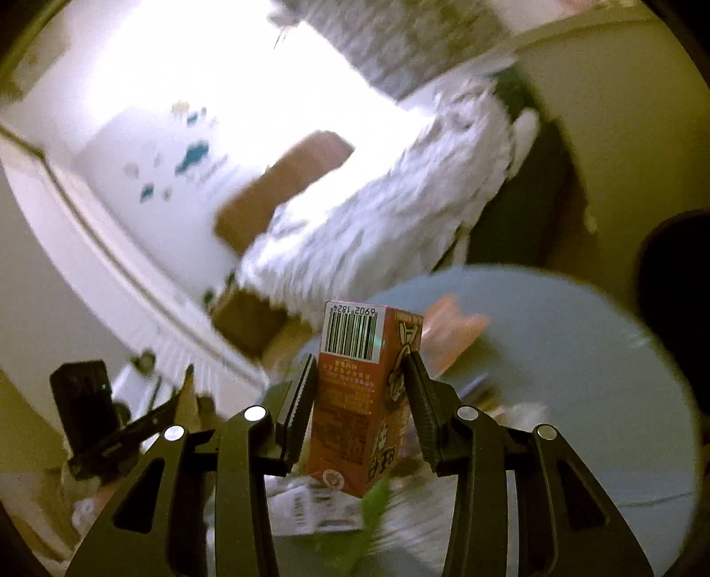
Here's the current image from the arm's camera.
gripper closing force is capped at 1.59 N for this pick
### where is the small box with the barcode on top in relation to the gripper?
between the gripper's two fingers

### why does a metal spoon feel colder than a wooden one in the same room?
metal conducts heat away from your hand faster than wood does.

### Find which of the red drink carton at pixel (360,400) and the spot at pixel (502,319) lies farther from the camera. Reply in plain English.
The spot at pixel (502,319).

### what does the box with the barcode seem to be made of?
thin cardboard

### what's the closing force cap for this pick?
1.59 N

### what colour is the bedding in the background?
white

